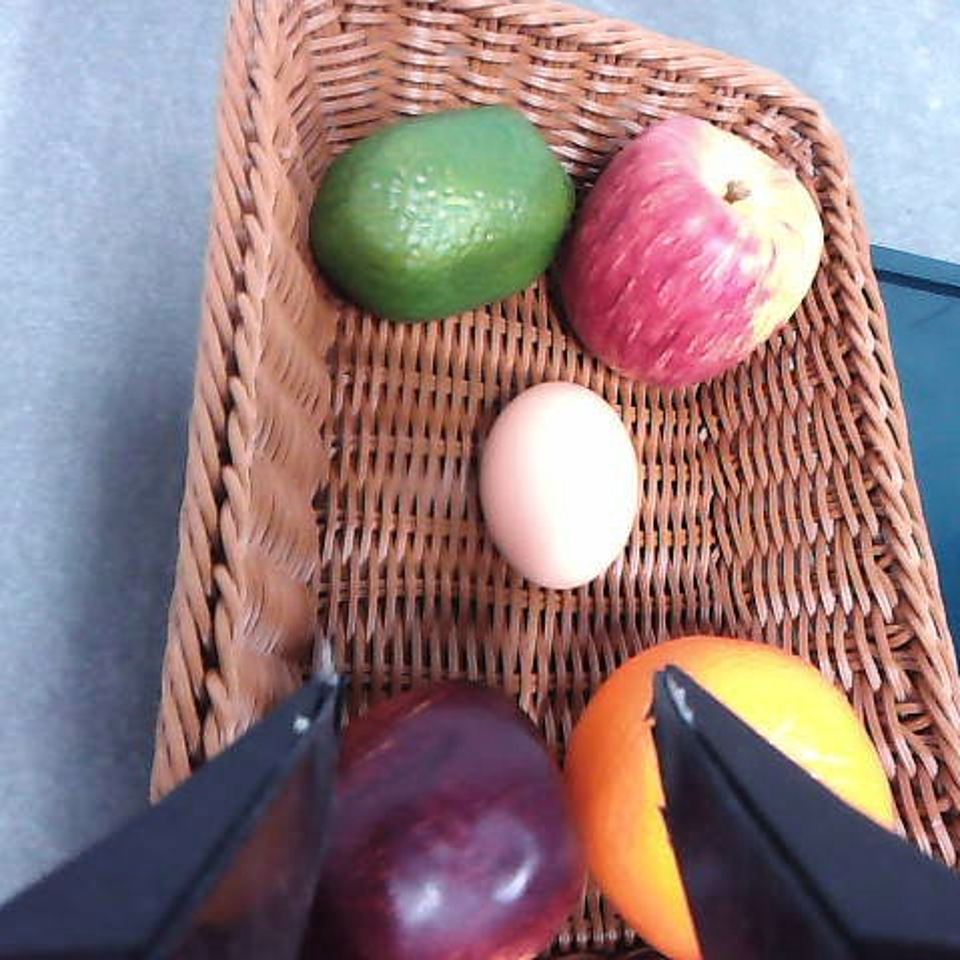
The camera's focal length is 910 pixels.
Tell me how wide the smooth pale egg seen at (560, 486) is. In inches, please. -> Something like 1.7 in.
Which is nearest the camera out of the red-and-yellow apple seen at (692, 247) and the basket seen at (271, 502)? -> That would be the basket.
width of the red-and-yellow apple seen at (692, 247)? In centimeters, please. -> Something like 7.0 cm.
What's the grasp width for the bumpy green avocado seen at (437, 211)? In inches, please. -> Maybe 2.1 in.
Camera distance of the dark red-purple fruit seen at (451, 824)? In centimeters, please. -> It's 17.6 cm away.
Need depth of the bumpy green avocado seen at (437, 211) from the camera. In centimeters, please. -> The camera is 23.9 cm from the bumpy green avocado seen at (437, 211).
